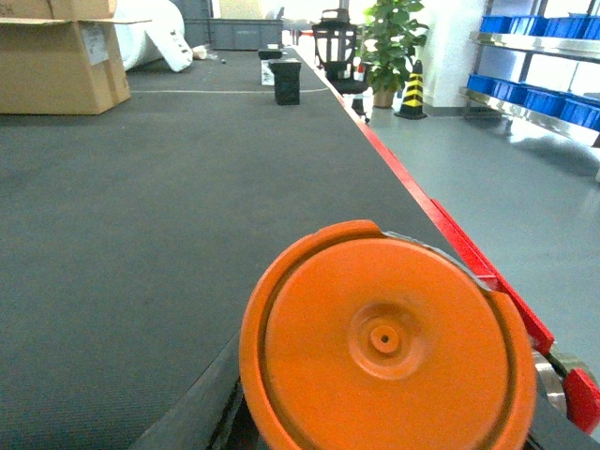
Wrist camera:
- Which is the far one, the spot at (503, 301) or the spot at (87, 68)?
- The spot at (87, 68).
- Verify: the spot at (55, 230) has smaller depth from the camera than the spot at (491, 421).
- No.
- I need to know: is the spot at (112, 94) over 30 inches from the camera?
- Yes.
